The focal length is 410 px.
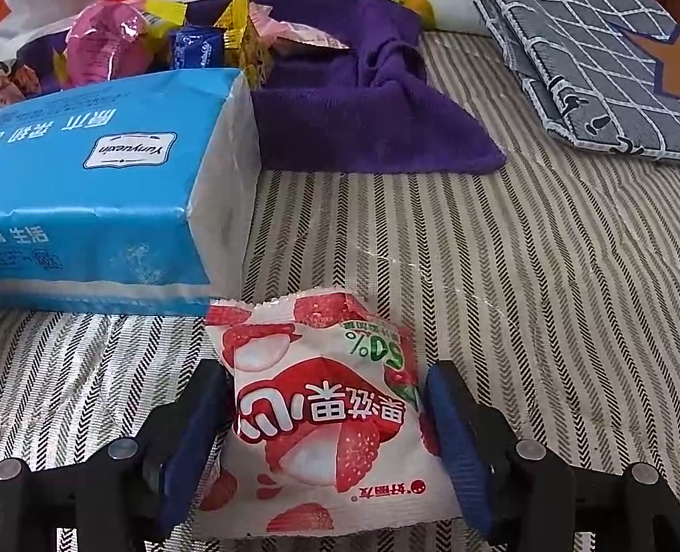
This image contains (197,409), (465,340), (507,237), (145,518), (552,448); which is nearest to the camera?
(145,518)

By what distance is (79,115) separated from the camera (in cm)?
11.6

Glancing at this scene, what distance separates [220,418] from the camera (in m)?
0.095

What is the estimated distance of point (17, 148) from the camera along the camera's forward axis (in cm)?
10.8

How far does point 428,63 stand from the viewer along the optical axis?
0.891 feet

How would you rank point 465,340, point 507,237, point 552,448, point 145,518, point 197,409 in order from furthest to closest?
point 507,237, point 465,340, point 552,448, point 197,409, point 145,518

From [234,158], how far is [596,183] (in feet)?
0.607

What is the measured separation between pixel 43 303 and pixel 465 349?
6.14 inches

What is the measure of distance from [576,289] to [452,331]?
0.059m

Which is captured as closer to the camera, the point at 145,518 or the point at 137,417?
the point at 145,518

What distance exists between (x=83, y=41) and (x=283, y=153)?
0.170 m

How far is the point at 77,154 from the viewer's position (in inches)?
4.08

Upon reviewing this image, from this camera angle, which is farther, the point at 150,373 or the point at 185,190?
the point at 150,373

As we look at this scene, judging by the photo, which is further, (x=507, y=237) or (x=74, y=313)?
(x=507, y=237)

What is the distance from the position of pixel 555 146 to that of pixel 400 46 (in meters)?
0.105

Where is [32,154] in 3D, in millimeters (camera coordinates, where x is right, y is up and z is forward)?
(-103, 40, 105)

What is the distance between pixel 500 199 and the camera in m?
0.178

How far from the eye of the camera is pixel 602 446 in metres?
0.106

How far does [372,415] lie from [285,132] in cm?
12.6

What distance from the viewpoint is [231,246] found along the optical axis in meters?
0.131

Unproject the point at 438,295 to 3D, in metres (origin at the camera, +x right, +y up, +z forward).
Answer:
(0.035, -0.007, 0.145)

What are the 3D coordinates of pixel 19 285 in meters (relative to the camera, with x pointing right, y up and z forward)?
(-0.118, -0.004, 0.118)

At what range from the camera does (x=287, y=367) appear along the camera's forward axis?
100 mm
